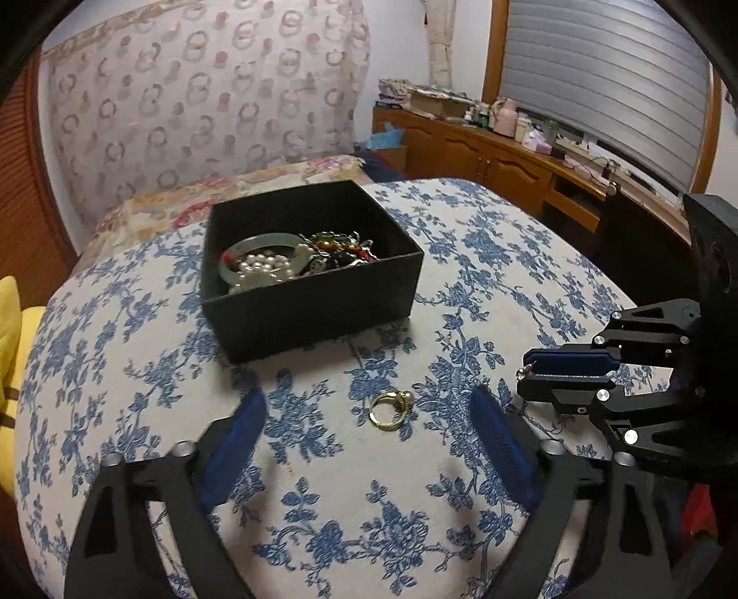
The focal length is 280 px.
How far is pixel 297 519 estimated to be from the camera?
0.353 feet

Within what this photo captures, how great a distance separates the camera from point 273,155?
1742 mm

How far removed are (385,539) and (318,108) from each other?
2.231 meters

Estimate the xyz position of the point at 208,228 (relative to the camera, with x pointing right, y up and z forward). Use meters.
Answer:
(-0.115, 0.061, 0.174)

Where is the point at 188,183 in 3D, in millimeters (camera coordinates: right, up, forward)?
(-1251, 910, 1532)

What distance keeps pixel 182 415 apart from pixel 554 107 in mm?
2019

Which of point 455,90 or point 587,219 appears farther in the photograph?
point 455,90

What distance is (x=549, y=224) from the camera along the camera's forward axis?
1188 millimetres

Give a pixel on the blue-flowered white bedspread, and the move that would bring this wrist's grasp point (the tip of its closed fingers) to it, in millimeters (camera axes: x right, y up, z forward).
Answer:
[485,257], offset (118, 91, 135)

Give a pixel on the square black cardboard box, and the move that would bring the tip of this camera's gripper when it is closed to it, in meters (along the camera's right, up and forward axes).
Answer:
(313,295), offset (-0.029, 0.045, 0.020)

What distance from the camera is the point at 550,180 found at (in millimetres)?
988

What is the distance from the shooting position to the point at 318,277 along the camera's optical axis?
14.2 centimetres

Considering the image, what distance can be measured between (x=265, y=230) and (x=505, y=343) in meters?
0.218

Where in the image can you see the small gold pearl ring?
(391, 408)

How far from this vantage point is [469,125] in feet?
4.504

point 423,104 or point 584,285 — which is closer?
point 584,285

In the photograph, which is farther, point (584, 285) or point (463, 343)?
point (584, 285)

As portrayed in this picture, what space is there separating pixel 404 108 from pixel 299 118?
0.752 m

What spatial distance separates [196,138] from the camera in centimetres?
135.2

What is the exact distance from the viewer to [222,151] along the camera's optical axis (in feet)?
5.002
